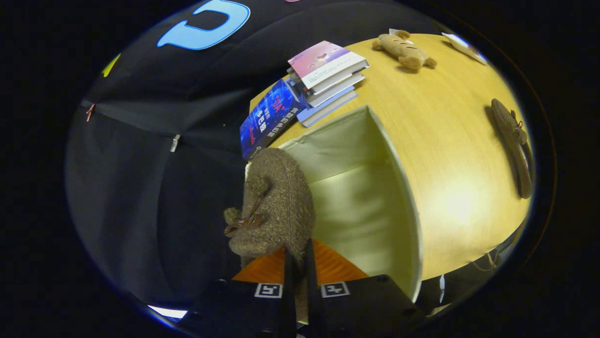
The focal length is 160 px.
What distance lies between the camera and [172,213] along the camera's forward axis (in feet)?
1.79

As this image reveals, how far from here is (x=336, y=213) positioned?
0.31 metres

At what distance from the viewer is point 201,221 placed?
646mm

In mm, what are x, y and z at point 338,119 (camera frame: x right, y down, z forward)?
(42, -64, 170)

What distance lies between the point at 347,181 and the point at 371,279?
0.26 meters

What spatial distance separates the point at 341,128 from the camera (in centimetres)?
18.5

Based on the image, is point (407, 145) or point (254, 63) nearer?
point (407, 145)

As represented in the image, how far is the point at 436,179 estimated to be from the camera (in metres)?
0.21

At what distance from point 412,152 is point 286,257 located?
295 mm

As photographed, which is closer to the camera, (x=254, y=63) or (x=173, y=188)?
(x=254, y=63)

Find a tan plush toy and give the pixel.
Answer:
[405,49]

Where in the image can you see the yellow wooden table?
(455, 190)

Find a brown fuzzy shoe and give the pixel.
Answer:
(272, 205)

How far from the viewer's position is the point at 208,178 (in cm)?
79.7

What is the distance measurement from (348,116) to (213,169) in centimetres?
88.0

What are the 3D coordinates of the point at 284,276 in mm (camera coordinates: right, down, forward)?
(-10, 75, 78)

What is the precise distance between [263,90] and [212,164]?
1.813 ft

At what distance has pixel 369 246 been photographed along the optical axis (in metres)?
0.25

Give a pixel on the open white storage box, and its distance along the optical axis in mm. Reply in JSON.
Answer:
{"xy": [371, 214], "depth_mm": 268}

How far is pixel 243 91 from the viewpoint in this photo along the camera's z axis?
0.69 metres

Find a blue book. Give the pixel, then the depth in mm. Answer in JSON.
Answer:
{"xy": [270, 121], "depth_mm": 430}

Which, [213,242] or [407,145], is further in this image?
[213,242]
